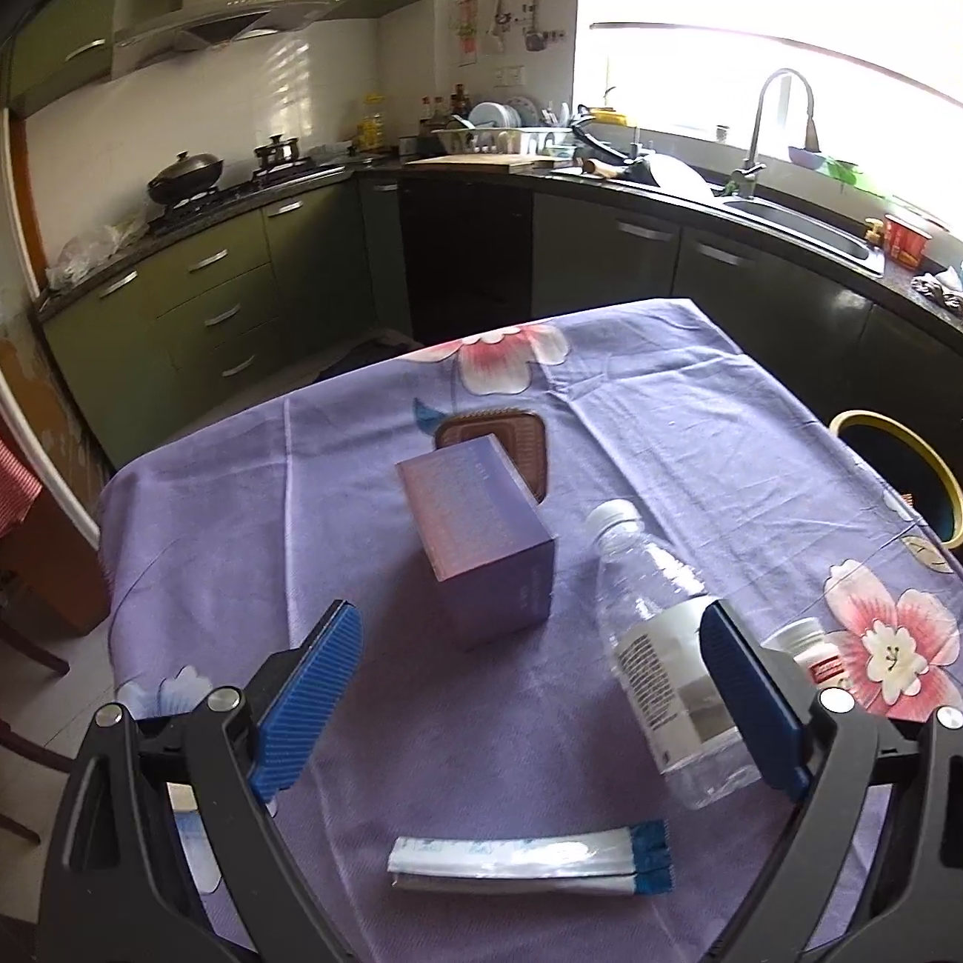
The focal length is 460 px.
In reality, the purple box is 0.052 m wide.
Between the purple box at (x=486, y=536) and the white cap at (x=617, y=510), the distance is 0.097 m.
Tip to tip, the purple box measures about 0.102 m.
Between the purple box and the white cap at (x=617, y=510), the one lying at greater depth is the white cap.
